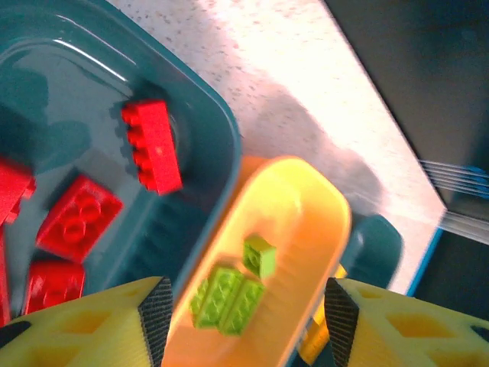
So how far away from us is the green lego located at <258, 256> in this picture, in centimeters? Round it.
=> 31cm
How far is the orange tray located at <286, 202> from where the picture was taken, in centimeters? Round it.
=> 34cm
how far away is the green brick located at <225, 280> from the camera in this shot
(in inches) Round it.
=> 12in
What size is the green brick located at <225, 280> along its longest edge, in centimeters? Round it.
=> 7cm
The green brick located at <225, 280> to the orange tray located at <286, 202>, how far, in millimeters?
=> 110mm
